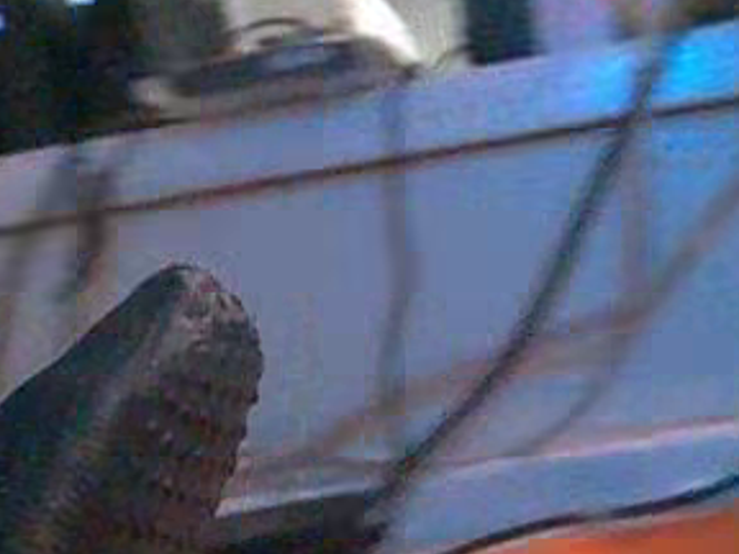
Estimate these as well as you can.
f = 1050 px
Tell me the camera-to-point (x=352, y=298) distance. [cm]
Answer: Depth: 53.8 cm.
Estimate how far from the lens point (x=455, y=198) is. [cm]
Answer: Looks like 52.1 cm.
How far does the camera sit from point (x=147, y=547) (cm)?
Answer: The camera is 7.9 cm from point (x=147, y=547).
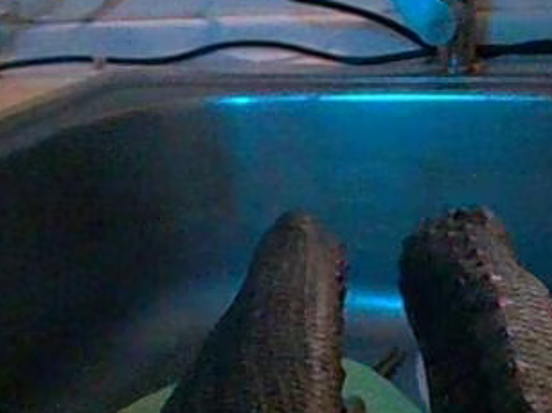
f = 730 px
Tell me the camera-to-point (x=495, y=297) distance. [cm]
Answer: Depth: 7.5 cm.
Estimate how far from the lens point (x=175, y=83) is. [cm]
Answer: Looks like 53.1 cm.
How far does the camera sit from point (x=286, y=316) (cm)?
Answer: The camera is 7.4 cm from point (x=286, y=316).
